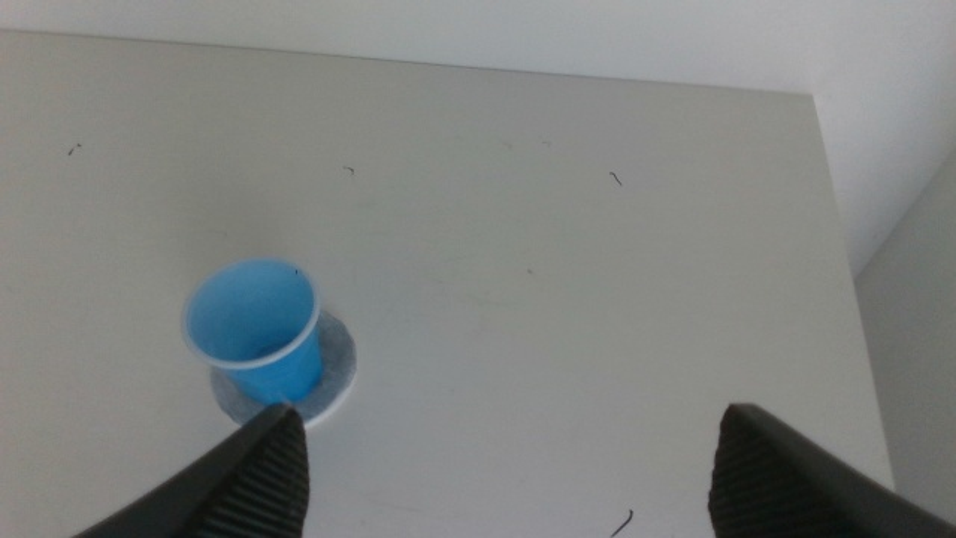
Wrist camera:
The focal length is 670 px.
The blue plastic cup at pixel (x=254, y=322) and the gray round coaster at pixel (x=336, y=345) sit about 5.8 cm from each other.
